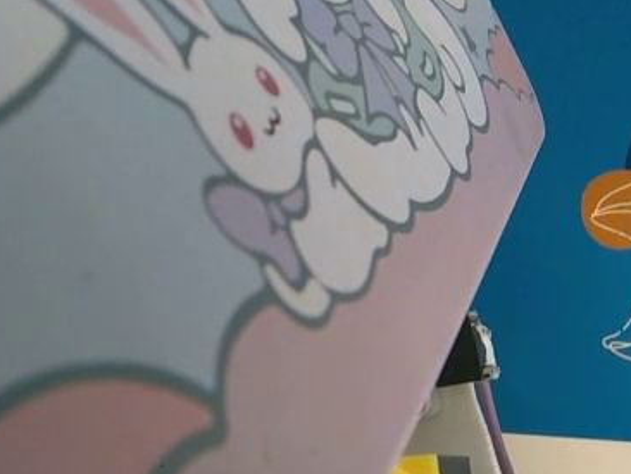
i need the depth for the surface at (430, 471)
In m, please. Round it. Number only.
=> 0.15
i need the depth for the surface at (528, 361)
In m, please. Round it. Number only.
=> 0.58
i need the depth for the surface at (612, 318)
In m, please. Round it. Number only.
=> 0.56
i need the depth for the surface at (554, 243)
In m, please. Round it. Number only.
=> 0.56
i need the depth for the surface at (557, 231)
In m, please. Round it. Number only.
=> 0.56
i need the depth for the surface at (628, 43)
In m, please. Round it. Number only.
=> 0.53
